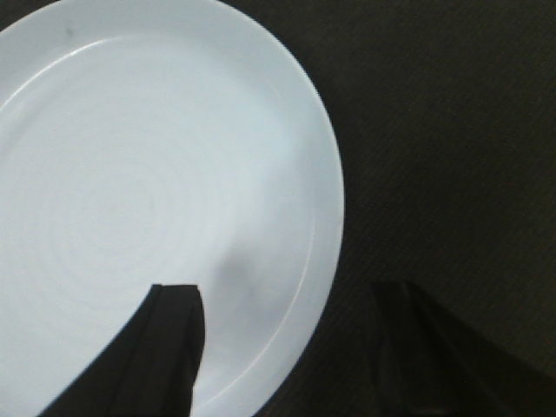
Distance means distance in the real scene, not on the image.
the spot at pixel (396,40) distance from the spot at pixel (337,97)	4 cm.
the spot at pixel (337,222) distance from the spot at pixel (239,183)	5 cm.
the spot at pixel (525,385) distance from the spot at pixel (476,317)	9 cm.
farther-by the spot at pixel (337,97) vs the spot at pixel (525,385)	11 cm.
which nearer the spot at pixel (239,183) or the spot at pixel (337,222)	The spot at pixel (337,222).
the spot at pixel (288,219) distance from viewpoint	16 cm.
the spot at pixel (476,317) distance to camera	15 cm.
lens-to-spot at pixel (396,40) distance	18 cm.
